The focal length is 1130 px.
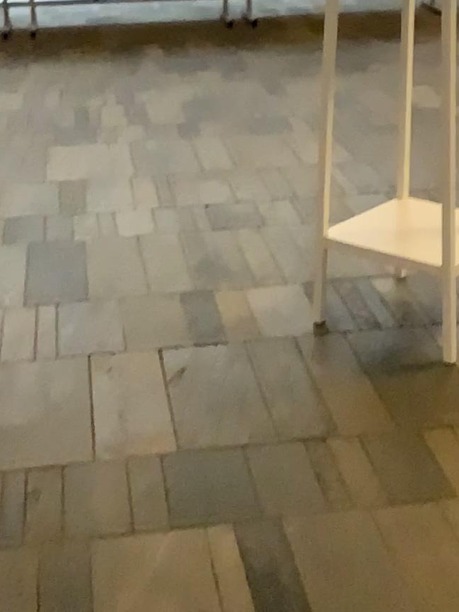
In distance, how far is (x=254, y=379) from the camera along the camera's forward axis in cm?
318

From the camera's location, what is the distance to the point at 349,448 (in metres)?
2.84

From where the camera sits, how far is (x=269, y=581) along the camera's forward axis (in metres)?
2.37

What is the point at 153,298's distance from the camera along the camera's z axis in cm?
372

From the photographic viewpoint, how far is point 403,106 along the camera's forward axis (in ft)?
12.1

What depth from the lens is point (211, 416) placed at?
9.83 ft

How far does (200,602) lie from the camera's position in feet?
7.59

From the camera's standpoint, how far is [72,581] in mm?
2387

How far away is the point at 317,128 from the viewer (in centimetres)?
331
